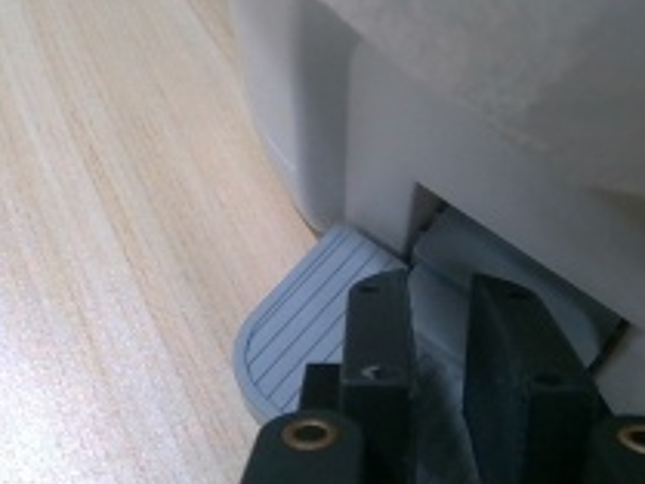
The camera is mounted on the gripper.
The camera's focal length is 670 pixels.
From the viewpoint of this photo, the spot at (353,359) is 7.5 centimeters away.
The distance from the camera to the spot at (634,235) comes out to 6.8 centimeters.
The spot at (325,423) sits 6.8 centimeters from the camera.
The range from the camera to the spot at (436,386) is 9.6 centimeters.
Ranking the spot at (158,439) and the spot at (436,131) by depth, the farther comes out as the spot at (158,439).
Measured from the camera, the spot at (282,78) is 10.0 centimeters away.
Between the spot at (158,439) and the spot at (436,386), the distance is 5.1 centimeters.
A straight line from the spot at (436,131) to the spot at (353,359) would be 2.8 centimeters long.
